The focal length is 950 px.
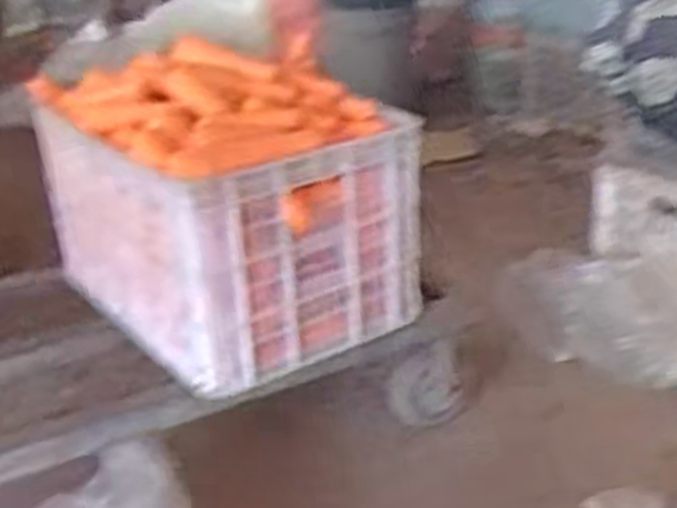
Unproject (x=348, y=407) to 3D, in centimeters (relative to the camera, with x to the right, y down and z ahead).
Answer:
(1.5, 23.4, 144.8)

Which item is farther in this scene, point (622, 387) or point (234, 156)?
point (622, 387)

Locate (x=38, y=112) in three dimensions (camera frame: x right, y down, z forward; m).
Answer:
(-0.407, -0.193, 1.313)

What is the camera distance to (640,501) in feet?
3.79

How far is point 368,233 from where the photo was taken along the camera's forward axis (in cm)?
120.6

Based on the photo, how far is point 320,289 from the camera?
118.1cm

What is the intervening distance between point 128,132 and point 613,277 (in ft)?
2.69

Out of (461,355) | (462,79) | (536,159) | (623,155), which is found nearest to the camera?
(461,355)

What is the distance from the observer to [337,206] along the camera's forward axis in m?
1.18

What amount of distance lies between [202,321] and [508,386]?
556mm

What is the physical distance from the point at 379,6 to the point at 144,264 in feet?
5.81

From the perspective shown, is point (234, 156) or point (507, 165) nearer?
point (234, 156)

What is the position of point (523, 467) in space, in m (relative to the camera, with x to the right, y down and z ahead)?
(0.276, 0.319, 1.416)

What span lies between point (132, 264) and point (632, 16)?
960 millimetres

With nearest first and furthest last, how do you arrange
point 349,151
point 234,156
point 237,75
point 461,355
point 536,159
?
point 234,156 < point 349,151 < point 237,75 < point 461,355 < point 536,159

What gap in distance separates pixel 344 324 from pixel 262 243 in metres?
0.18

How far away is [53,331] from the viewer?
150.6cm

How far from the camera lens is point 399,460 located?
1.38 metres

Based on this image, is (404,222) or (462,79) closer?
(404,222)

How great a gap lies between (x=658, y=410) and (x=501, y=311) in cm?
33.6

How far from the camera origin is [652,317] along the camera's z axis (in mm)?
1454

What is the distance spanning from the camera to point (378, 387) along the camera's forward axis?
142.7 cm

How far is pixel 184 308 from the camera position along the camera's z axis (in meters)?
1.18
